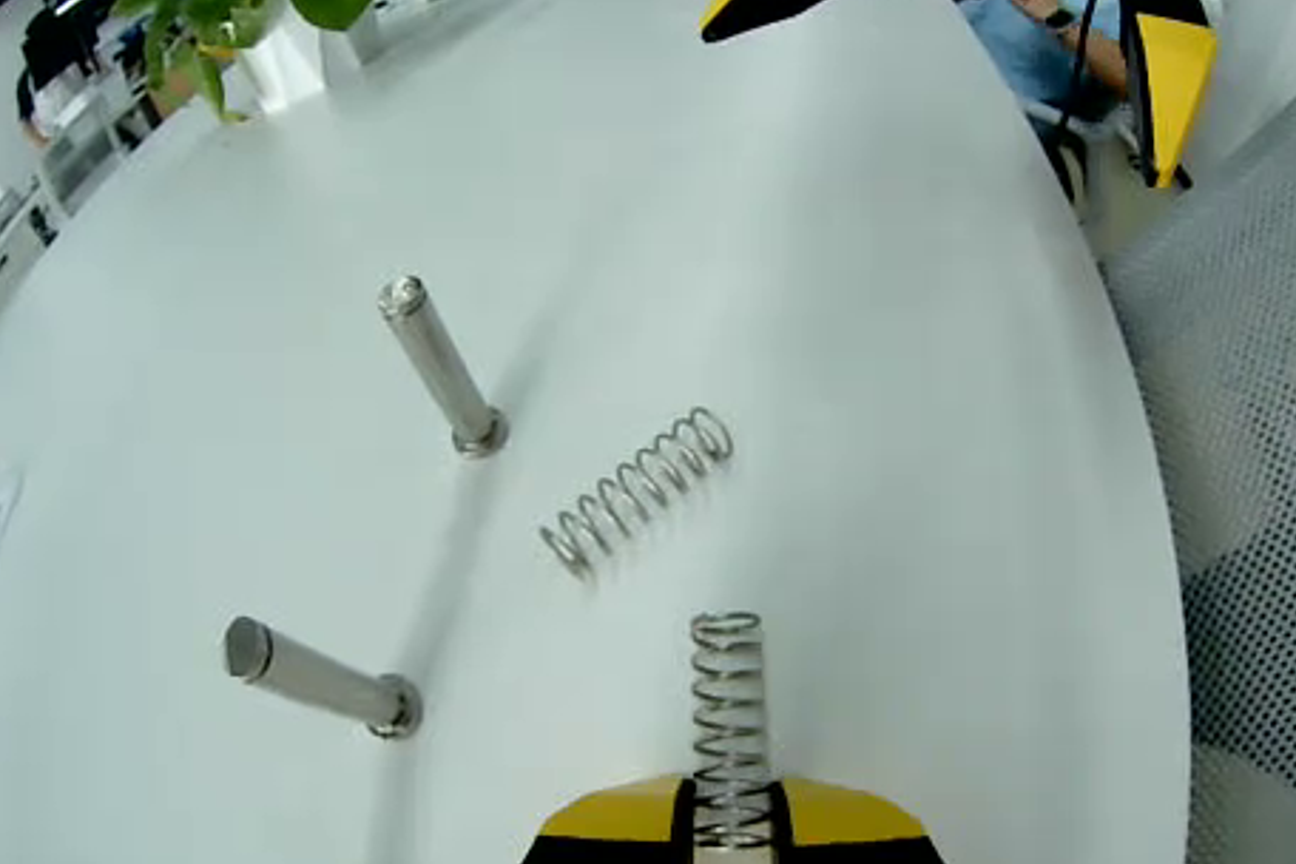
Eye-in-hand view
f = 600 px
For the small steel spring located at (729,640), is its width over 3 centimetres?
no
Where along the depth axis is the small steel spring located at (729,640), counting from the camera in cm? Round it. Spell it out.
fourteen centimetres
